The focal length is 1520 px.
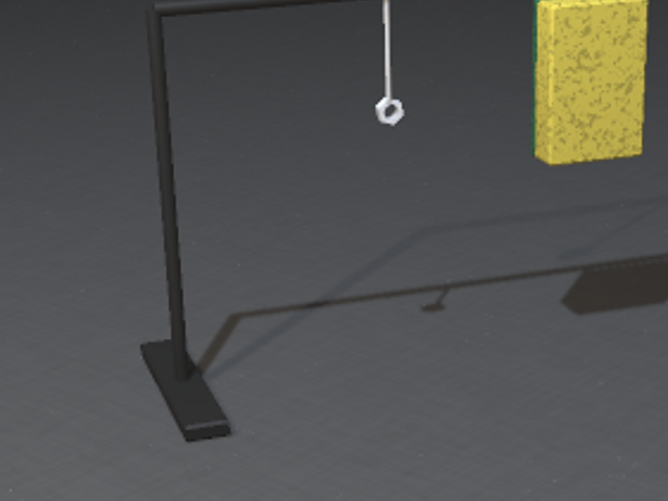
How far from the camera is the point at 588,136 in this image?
1066 millimetres

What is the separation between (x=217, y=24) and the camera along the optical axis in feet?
8.126

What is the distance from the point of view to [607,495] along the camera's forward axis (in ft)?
2.959

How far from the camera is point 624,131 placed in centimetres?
107.3

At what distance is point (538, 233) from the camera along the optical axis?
138.5 centimetres

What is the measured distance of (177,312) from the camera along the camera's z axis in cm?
104.2
